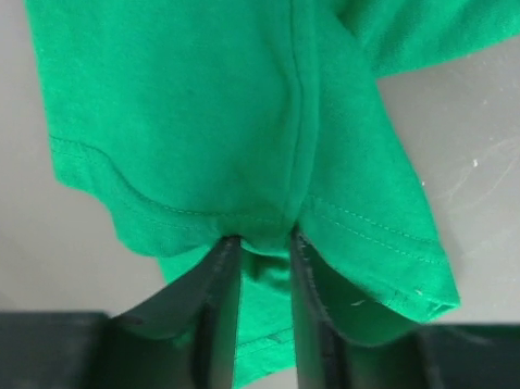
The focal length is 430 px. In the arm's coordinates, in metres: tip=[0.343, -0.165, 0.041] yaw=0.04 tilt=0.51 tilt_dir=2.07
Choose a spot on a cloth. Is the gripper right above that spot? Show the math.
Cloth: pixel (213, 57)
Where the gripper would land: (265, 239)
Offset right in the picture ≈ -0.017 m
Offset up in the picture ≈ 0.062 m
Picture right, in the arm's axes = (cos(yaw), sin(yaw)) = (cos(0.04), sin(0.04)) = (0.999, 0.040)
Picture up, in the arm's axes = (-sin(yaw), cos(yaw)) = (-0.040, 0.999)
Move = offset right × picture right + offset up × picture up = -0.017 × (0.999, 0.040) + 0.062 × (-0.040, 0.999) = (-0.019, 0.061) m
Target = tip + move = (0.343, -0.165) + (-0.019, 0.061) = (0.324, -0.104) m
Length of the move = √((-0.019)² + 0.061²) = 0.064 m
Lined up (within 0.02 m)? 0.064 ≥ 0.02, so no
